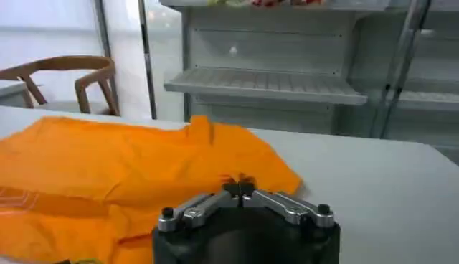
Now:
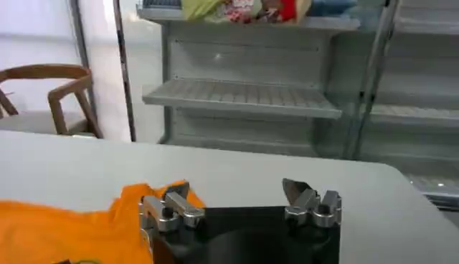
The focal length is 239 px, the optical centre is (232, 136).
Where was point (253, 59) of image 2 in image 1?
[274, 46]
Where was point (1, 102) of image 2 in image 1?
[33, 93]
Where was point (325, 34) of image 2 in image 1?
[350, 16]
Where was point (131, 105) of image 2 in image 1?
[153, 92]
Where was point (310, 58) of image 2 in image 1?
[333, 44]
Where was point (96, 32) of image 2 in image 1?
[119, 25]
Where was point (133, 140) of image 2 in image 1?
hidden
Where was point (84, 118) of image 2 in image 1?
[107, 106]
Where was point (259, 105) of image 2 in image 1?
[280, 91]
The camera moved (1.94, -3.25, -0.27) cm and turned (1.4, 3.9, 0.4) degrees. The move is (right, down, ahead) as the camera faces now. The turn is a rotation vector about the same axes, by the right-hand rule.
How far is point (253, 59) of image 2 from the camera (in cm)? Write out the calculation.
Match in image 1: (274, 46)
Lens distortion: small
Without the rotation = (274, 46) rotated by (-1.4, -3.9, -0.4) degrees = (257, 53)
Parallax in y = 53 − 59 = -6 px, too small to triangulate
Depth ≈ 132.3 cm
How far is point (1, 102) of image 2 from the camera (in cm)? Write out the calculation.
Match in image 1: (33, 93)
Lens distortion: small
Without the rotation = (33, 93) rotated by (-1.4, -3.9, -0.4) degrees = (4, 98)
Parallax in y = 98 − 102 = -4 px, too small to triangulate
Depth ≈ 140.8 cm
